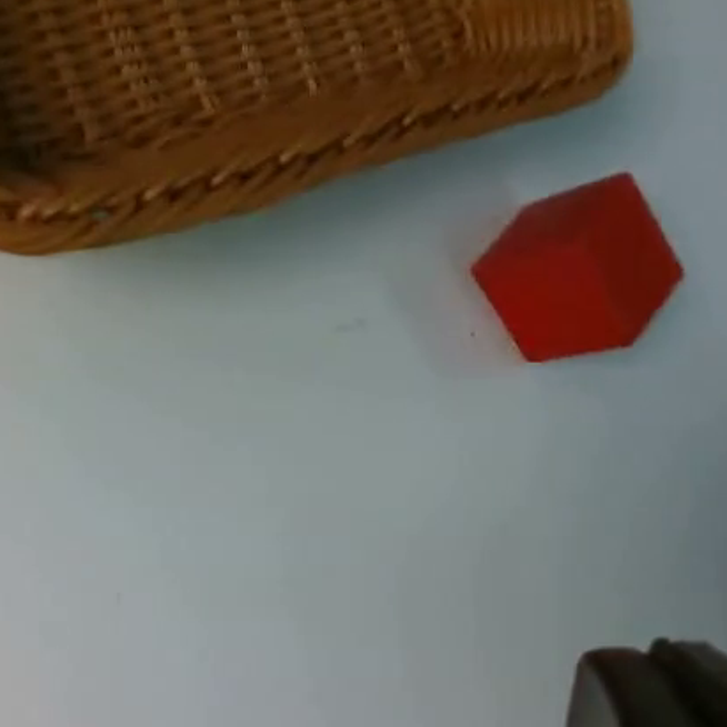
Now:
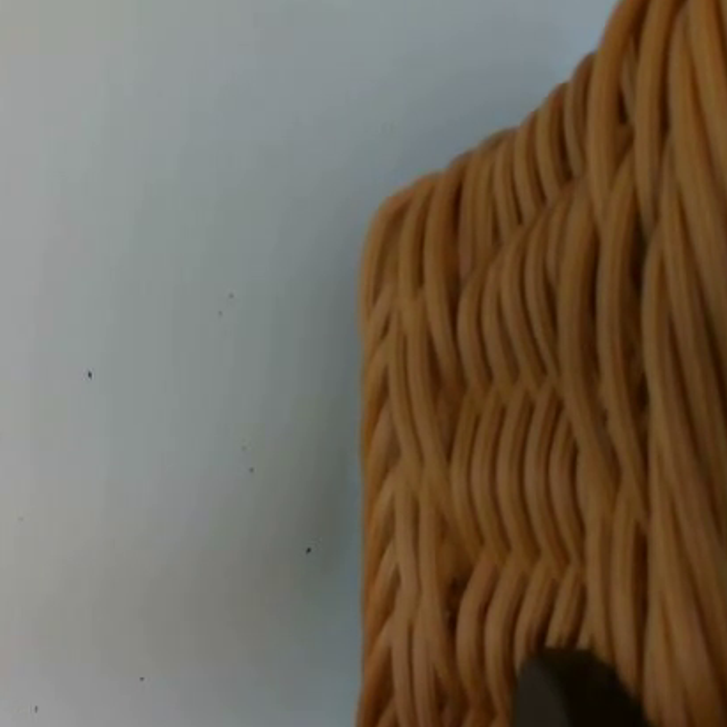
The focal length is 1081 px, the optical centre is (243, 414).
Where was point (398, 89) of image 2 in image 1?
out of view
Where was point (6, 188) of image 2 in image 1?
out of view
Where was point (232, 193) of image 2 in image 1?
out of view
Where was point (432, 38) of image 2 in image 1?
out of view
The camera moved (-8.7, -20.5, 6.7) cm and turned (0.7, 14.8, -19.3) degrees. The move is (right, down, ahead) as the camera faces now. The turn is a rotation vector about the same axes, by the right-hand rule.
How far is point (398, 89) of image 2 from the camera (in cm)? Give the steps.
In image 1: out of view, so can't triangulate
Depth by eye ~ 30.9 cm
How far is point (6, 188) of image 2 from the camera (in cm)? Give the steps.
In image 1: out of view, so can't triangulate
Depth by eye ~ 22.0 cm
